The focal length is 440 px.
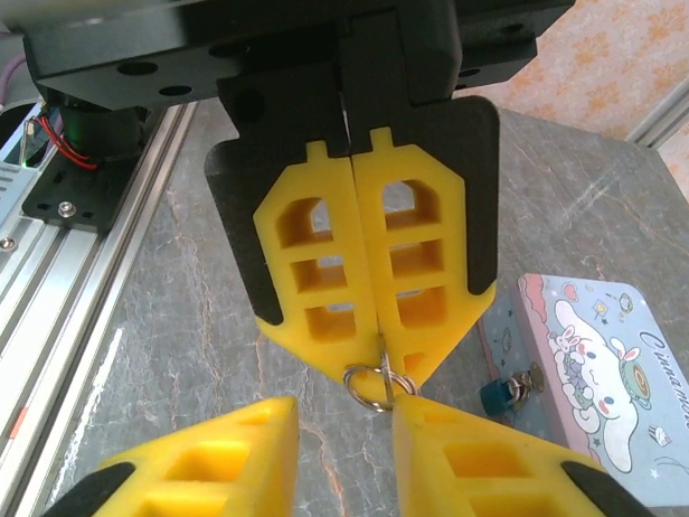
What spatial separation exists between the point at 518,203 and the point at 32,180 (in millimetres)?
515

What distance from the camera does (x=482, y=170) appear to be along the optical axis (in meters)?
0.079

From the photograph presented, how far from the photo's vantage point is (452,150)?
0.077 metres

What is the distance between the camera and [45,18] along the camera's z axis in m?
0.070

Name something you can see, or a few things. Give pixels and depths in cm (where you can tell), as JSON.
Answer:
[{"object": "cartoon-print tin", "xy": [609, 368], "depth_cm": 33.2}, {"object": "small split ring", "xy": [370, 385]}, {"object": "aluminium rail", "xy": [62, 246], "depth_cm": 35.6}, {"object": "tiny teal padlock", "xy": [499, 395], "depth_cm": 35.4}]

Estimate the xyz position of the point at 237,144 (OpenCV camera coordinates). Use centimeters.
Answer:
(-1.9, -2.0, 7.8)

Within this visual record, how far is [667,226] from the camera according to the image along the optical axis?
0.596m

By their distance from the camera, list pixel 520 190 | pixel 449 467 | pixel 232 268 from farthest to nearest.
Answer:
pixel 520 190 > pixel 232 268 > pixel 449 467

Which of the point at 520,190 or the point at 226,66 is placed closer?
the point at 226,66

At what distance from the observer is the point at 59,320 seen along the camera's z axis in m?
0.323

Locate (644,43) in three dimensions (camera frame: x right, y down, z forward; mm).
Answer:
(442, -317, 632)

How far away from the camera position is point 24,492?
26.2cm

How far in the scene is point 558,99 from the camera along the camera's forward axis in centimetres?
70.9

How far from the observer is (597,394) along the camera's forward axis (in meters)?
0.316

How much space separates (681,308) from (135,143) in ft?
2.042

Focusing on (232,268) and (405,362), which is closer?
(405,362)

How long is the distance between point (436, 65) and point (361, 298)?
0.046 meters

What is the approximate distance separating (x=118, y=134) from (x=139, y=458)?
0.387 meters
